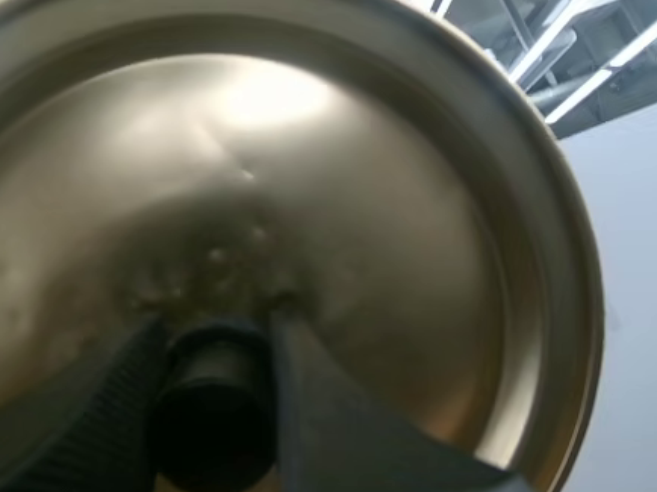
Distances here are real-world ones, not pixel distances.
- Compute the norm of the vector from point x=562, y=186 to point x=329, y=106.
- 2.2 inches
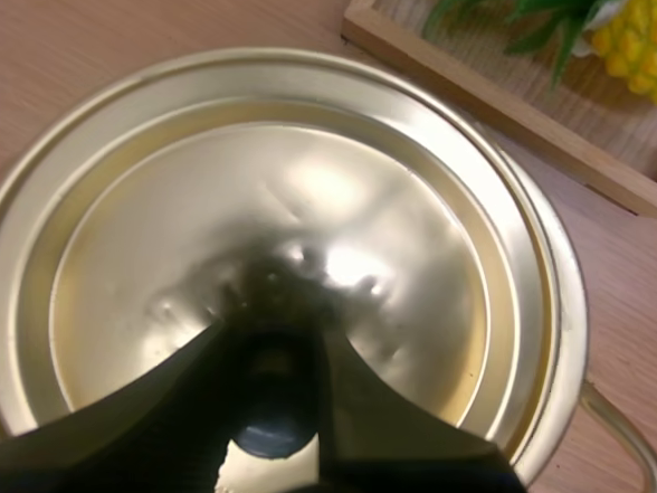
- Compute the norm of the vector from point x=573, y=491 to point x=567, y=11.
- 8.9 inches
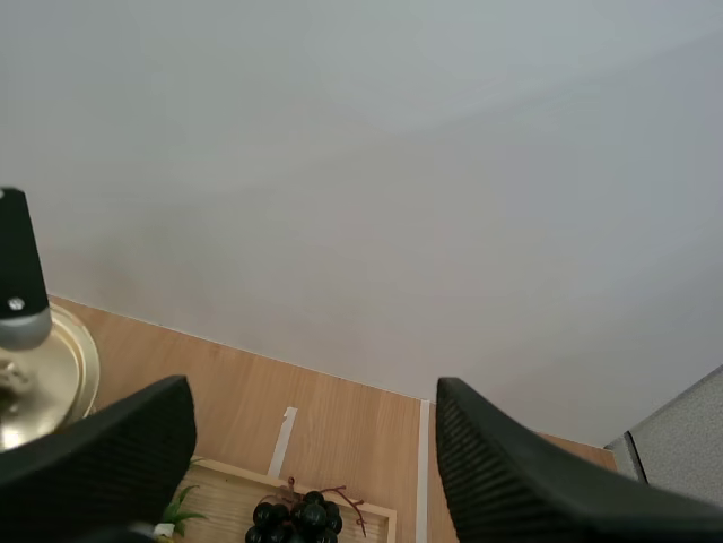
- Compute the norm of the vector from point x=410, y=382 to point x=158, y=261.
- 12.9 inches
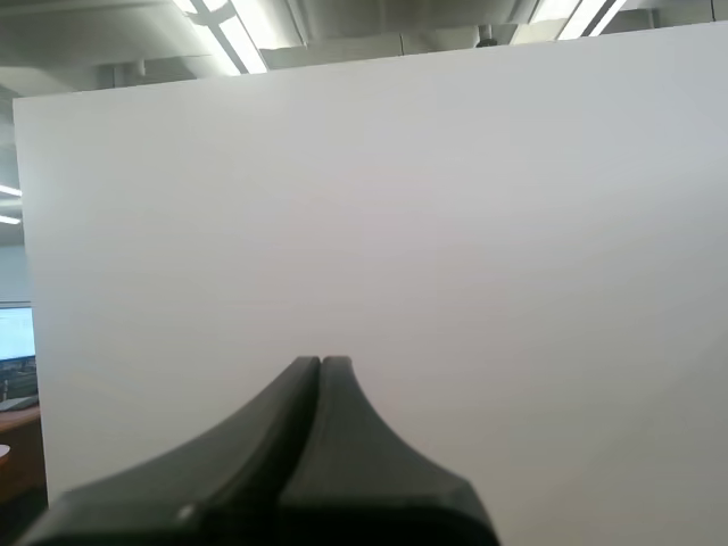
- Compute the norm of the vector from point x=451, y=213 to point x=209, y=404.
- 15.7 inches
